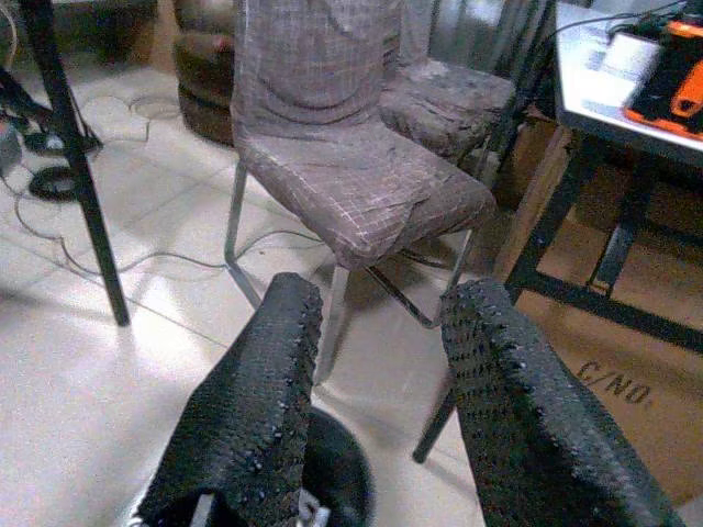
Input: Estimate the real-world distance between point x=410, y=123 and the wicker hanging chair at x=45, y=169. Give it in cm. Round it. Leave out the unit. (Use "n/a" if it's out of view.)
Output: n/a
Input: In terms of distance to the camera, which is greater: the grey chair at x=339, y=155 or point x=377, y=326? (Use "n/a" if it's out of view.)
Output: point x=377, y=326
